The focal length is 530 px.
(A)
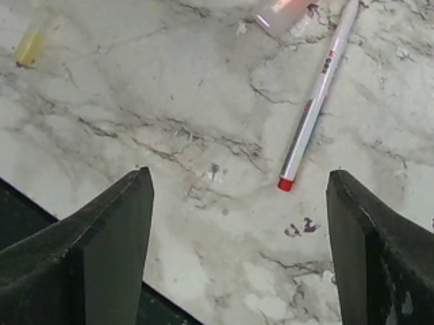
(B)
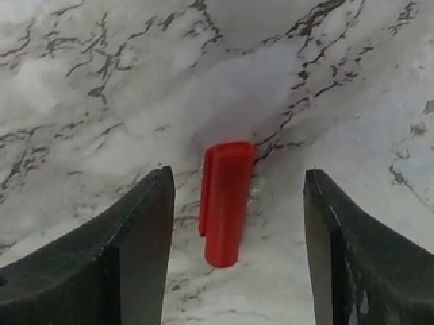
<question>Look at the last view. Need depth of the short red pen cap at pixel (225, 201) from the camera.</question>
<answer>The camera is 0.163 m from the short red pen cap at pixel (225, 201).</answer>
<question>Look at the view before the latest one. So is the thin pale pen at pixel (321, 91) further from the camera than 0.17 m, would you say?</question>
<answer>Yes.</answer>
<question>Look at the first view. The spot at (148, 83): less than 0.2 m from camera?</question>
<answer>No.</answer>
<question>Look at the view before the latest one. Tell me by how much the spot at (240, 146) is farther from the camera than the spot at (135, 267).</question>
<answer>Estimated 0.207 m.</answer>
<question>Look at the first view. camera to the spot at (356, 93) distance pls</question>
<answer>The camera is 0.321 m from the spot at (356, 93).</answer>
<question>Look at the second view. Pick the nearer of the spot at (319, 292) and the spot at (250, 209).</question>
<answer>The spot at (319, 292) is nearer the lens.</answer>
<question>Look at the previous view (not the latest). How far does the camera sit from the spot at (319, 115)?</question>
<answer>The camera is 0.327 m from the spot at (319, 115).</answer>
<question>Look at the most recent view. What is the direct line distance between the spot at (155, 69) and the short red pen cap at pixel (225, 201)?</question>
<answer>The distance is about 0.045 m.</answer>
